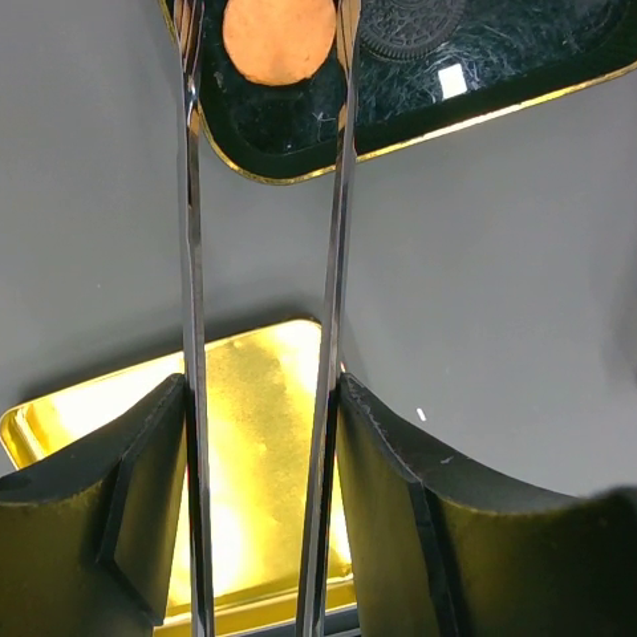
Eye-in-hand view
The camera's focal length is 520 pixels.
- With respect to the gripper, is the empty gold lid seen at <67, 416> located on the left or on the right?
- left
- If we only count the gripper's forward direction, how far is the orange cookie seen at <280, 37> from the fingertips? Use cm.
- 13 centimeters
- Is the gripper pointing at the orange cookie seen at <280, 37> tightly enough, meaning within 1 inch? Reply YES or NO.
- NO
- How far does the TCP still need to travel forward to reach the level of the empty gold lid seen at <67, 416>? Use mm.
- 52 millimeters
